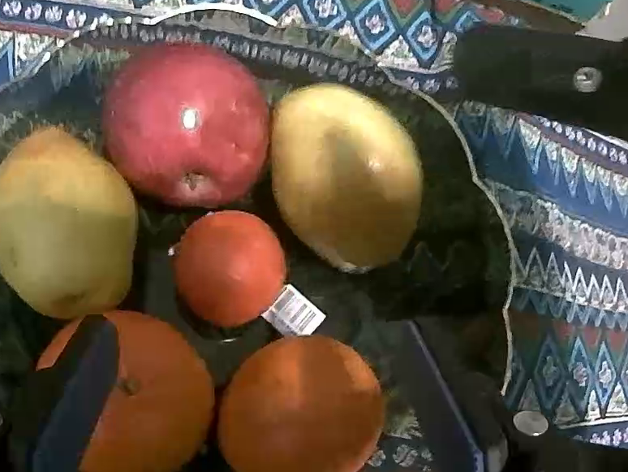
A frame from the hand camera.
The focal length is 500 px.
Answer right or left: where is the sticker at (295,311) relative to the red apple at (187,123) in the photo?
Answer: right
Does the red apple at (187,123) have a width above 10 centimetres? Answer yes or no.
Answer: no
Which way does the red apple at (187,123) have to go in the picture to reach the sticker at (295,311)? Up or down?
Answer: down
